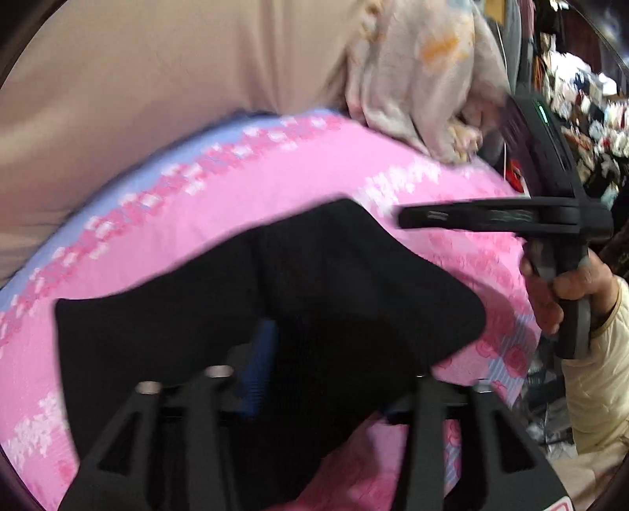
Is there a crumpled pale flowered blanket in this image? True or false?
True.
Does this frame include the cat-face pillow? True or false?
False.
